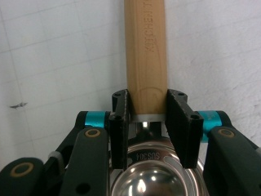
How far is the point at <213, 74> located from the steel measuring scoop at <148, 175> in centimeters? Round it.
7 cm
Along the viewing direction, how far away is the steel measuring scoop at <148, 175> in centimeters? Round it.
9 cm
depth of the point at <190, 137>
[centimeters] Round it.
7 cm
